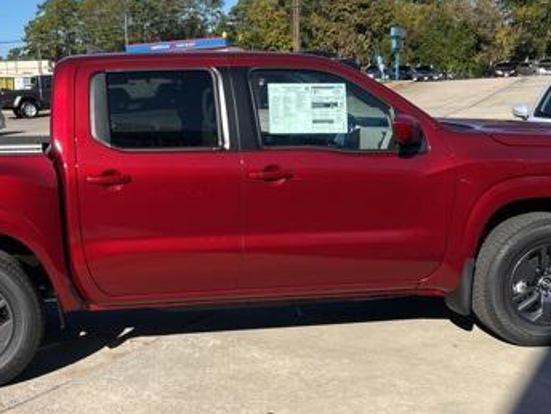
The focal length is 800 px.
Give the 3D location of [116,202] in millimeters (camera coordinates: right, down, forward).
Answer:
(-889, -23, 4378)

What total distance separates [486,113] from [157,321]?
70.3 feet

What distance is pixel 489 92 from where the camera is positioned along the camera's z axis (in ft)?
117

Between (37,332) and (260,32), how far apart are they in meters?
73.0

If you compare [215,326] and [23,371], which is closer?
[23,371]

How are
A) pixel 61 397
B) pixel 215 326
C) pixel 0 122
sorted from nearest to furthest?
pixel 61 397, pixel 215 326, pixel 0 122

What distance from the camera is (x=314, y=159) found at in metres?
4.65

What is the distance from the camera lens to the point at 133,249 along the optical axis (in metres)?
4.44

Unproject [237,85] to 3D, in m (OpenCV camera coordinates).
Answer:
(-0.22, -0.70, 4.64)

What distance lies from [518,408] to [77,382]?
2.43 meters

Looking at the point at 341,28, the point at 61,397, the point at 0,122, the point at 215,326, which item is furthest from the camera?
the point at 341,28

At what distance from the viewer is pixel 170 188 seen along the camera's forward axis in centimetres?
443

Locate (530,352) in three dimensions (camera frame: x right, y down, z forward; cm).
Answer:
(156, 90, 507)

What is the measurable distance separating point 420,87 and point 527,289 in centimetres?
4215

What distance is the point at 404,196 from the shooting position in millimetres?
4778

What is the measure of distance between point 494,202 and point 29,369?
118 inches

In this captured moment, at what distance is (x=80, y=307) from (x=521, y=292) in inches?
106

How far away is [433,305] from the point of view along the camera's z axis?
20.0 ft

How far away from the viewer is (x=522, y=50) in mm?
67751

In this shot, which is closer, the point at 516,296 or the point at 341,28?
the point at 516,296

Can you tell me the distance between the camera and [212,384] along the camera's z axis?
4.51 m

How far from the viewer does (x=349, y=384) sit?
4.52 m

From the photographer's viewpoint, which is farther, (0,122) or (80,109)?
(0,122)
